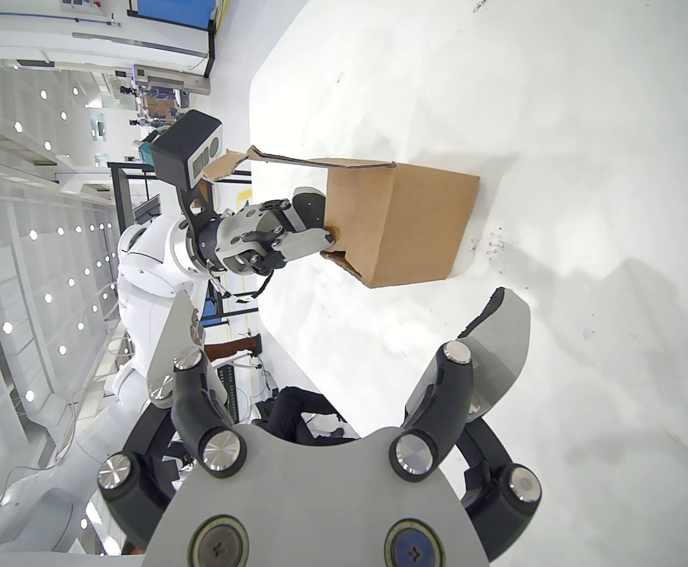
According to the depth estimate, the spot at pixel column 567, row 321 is 6 in from the camera.
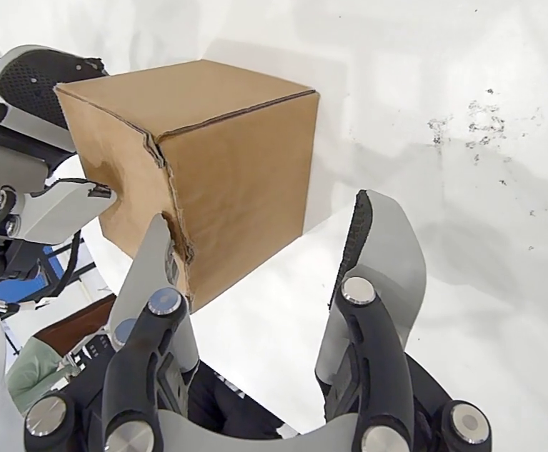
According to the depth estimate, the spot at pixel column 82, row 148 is 6 in from the camera.
